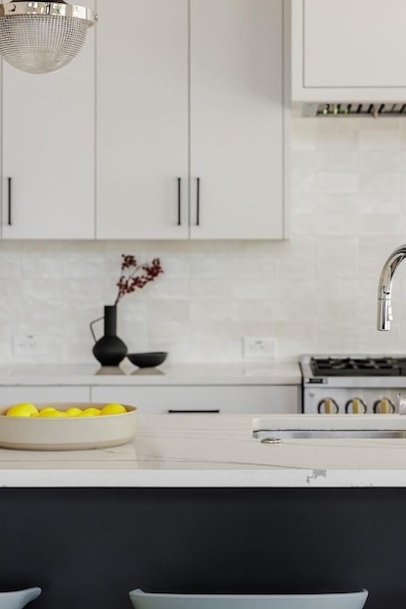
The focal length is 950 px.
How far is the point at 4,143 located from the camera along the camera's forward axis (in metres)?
3.59

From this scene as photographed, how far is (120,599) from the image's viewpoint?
1.88 meters

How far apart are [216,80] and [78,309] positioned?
109 cm

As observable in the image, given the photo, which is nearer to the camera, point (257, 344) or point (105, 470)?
point (105, 470)

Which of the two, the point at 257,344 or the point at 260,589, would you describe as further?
the point at 257,344

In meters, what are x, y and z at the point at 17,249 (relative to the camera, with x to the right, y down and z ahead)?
(-0.76, -0.23, 3.91)

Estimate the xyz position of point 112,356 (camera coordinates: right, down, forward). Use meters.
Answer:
(-0.34, 0.20, 3.64)

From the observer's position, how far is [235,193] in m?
3.55

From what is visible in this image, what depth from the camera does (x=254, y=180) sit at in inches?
139

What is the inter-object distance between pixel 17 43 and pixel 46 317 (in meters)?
1.99

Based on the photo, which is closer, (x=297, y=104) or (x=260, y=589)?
(x=260, y=589)

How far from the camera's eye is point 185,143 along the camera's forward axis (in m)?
3.55

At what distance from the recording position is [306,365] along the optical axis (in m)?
3.57

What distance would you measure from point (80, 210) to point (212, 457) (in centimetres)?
193

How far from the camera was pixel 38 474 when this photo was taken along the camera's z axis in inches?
67.9

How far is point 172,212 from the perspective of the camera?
3.56 m

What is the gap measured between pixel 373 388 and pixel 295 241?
2.86 ft

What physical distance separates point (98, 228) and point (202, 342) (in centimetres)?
67

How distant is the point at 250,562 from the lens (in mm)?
1851

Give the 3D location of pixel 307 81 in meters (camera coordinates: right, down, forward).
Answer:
(0.38, -0.81, 3.39)

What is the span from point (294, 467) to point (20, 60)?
3.52 ft
